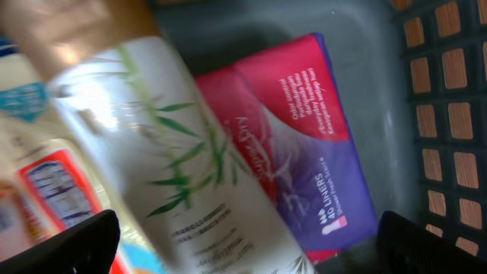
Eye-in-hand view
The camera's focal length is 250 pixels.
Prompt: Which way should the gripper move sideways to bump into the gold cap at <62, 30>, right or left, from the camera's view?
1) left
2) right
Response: 1

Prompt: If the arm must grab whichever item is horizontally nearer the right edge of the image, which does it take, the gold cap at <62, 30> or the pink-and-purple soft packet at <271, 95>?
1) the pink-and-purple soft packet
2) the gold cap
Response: 1

